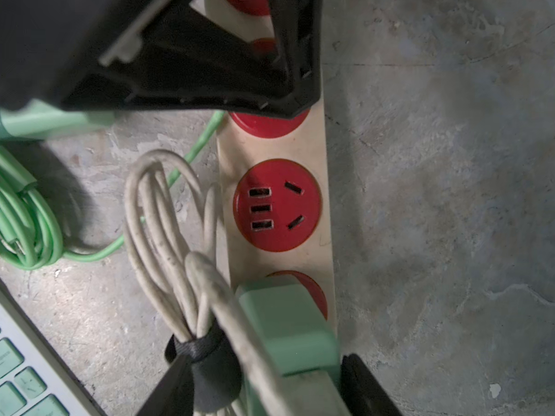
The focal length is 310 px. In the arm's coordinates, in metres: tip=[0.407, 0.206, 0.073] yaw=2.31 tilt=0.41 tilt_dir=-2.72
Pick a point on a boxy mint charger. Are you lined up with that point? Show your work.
Boxy mint charger: pixel (286, 330)
Going straight down, the gripper lands at: (242, 291)
Error right in the picture ~ 0.006 m
Error up in the picture ~ 0.017 m (measured in the arm's xy plane; from this camera angle, the point appears below the landing spot)
Picture right, in the arm's axes = (cos(yaw), sin(yaw)) = (cos(2.31), sin(2.31)) = (-0.674, 0.739)
Picture up, in the arm's axes = (-sin(yaw), cos(yaw)) = (-0.739, -0.674)
Move = error right * picture right + error up * picture up = 0.006 * (-0.674, 0.739) + 0.017 * (-0.739, -0.674) = (-0.017, -0.007) m
New position = tip + move = (0.407, 0.206) + (-0.017, -0.007) = (0.390, 0.199) m
Length of the move = sqrt((-0.017)**2 + (-0.007)**2) = 0.018 m
Lined up (within 0.02 m)? 0.018 < 0.02, so yes
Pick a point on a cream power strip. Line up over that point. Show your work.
Cream power strip: pixel (275, 147)
Going straight down, the gripper lands at: (242, 291)
Error right in the picture ~ 0.011 m
Error up in the picture ~ 0.067 m
Picture right, in the arm's axes = (cos(yaw), sin(yaw)) = (cos(2.31), sin(2.31)) = (-0.674, 0.739)
Picture up, in the arm's axes = (-sin(yaw), cos(yaw)) = (-0.739, -0.674)
Move = error right * picture right + error up * picture up = 0.011 * (-0.674, 0.739) + 0.067 * (-0.739, -0.674) = (-0.057, -0.037) m
New position = tip + move = (0.407, 0.206) + (-0.057, -0.037) = (0.350, 0.169) m
Length of the move = sqrt((-0.057)**2 + (-0.037)**2) = 0.068 m
Lined up before moving (within 0.02 m)? 0.068 >= 0.02, so no
